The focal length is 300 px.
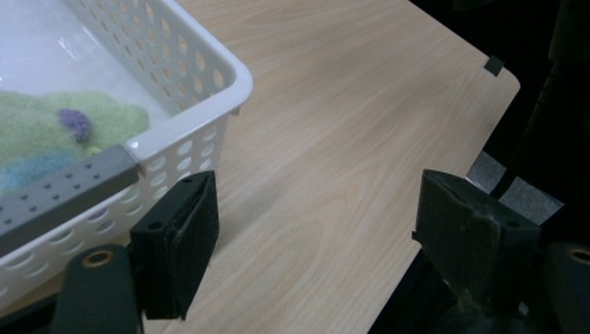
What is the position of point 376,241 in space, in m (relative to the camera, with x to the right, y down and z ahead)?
(0.056, 0.051, 0.209)

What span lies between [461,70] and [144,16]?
14.23 inches

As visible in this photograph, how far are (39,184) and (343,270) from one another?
0.159 m

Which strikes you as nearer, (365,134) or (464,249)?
(464,249)

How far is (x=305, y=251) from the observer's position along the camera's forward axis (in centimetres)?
19.0

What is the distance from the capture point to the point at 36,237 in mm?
91

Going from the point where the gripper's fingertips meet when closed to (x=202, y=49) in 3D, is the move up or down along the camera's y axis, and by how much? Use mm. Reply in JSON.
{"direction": "up", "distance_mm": 66}

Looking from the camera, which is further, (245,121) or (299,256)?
(245,121)

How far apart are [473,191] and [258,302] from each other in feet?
0.422

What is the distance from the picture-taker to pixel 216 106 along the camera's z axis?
125mm

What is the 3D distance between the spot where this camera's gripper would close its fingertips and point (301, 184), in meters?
0.103

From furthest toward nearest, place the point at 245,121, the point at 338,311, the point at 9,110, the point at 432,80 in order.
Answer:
the point at 432,80, the point at 245,121, the point at 338,311, the point at 9,110

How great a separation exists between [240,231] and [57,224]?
102mm

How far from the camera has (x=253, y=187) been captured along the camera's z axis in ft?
0.671

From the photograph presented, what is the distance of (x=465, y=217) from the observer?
73mm

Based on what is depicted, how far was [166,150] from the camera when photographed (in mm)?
110

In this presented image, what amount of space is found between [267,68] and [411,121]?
14.6cm

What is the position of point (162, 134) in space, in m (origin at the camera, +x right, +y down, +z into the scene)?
(-0.049, -0.012, 0.110)

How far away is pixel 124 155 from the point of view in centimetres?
10.1

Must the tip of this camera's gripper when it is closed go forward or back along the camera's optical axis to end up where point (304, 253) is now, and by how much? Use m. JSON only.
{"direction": "forward", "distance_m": 0.075}

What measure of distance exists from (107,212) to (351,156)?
17.3 cm

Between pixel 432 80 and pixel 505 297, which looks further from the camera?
pixel 432 80

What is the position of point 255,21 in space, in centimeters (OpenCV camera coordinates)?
(-4.1, -15.0, 31.0)

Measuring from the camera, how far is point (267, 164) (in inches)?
8.57

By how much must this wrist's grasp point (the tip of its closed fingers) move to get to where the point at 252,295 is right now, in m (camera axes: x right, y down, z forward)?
(-0.033, 0.064, 0.053)

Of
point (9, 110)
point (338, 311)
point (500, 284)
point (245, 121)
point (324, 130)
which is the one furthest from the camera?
point (324, 130)

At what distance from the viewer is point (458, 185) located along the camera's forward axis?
0.083m
